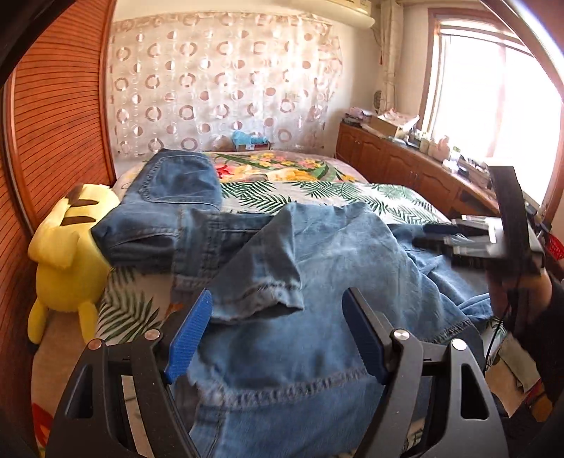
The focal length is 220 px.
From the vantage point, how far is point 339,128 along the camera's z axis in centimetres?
197.2

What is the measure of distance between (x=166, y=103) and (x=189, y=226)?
1846 mm

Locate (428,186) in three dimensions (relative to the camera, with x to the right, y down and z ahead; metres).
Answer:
(1.037, -0.354, 1.208)

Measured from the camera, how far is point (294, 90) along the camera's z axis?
162.6 cm

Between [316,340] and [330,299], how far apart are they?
0.156 feet

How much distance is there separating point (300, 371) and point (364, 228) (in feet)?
0.63

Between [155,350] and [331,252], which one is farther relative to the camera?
[331,252]

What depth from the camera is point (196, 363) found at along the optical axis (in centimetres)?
11.9

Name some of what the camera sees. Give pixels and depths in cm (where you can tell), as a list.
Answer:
- yellow plush toy [66, 253]
- wooden cabinet [398, 165]: 142.2 cm

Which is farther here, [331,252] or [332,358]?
[331,252]

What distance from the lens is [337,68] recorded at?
61.23 inches

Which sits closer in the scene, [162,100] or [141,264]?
[141,264]

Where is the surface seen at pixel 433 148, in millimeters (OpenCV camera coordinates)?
(1239, -704, 1296)

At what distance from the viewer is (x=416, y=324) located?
0.531ft

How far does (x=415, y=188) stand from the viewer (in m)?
1.31

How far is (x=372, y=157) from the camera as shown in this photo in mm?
1665

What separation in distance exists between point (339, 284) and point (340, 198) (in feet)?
0.77

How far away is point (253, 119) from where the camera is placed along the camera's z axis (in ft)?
5.68
